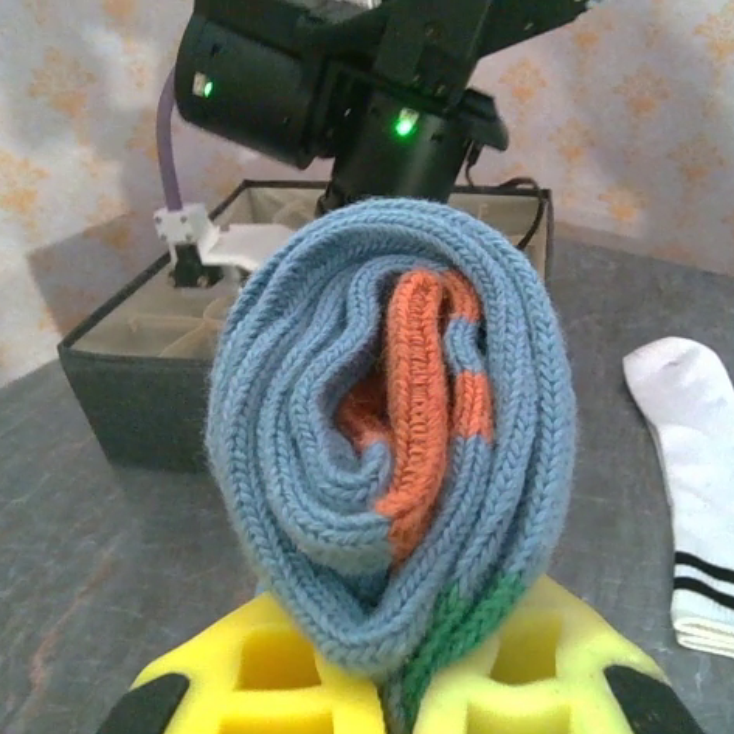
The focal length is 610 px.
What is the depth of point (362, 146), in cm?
26.2
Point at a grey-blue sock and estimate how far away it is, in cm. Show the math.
Position in the image: (382, 447)
Opposite edges: (264, 589), (528, 261)
Size in pixels = sqrt((528 - 264)**2 + (589 - 261)**2) = 421 px
True size ~ 4.8 cm
Distance from the camera = focal length * true size / size in pixels = 610 * 4.8 / 421 = 7.0 cm
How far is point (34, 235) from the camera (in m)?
0.531
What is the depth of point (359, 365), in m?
0.074
